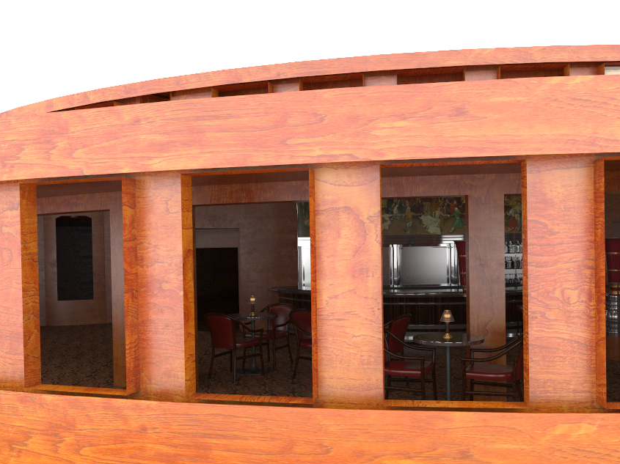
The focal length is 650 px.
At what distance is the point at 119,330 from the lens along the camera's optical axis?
748 centimetres

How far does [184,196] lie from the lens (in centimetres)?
419

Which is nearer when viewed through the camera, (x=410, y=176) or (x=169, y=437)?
(x=169, y=437)

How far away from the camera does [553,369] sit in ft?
12.7

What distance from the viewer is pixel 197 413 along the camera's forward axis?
4.03 metres

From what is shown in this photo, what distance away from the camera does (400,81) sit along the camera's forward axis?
23.4 ft

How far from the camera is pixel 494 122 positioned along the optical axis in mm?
3722

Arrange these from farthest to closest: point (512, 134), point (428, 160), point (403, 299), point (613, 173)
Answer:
1. point (403, 299)
2. point (613, 173)
3. point (428, 160)
4. point (512, 134)

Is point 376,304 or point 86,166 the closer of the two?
point 376,304

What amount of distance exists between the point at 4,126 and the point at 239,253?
11377mm

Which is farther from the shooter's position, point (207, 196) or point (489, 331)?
point (207, 196)

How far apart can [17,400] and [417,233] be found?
487 inches

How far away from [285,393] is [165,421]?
9.65 feet

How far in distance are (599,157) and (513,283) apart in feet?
41.3

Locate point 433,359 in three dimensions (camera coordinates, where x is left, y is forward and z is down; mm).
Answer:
(-1180, 6185, 1222)

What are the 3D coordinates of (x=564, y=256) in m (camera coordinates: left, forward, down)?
(-1.52, 3.87, 0.15)

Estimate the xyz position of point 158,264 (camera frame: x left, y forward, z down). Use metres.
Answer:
(1.01, 4.36, 0.22)

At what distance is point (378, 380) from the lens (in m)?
4.01

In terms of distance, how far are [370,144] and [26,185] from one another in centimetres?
249

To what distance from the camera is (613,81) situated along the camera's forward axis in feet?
12.0

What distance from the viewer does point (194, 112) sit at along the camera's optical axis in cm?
407

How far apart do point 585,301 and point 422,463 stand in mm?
1361

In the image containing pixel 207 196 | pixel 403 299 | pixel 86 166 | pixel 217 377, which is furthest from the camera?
pixel 403 299
